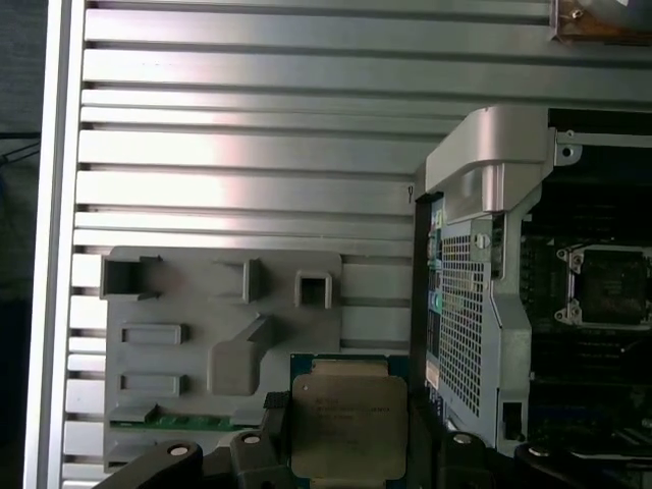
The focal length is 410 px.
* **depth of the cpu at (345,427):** 5.8in
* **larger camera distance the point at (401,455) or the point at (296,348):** The point at (296,348)
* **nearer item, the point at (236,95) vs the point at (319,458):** The point at (319,458)
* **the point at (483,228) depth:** 9.0in
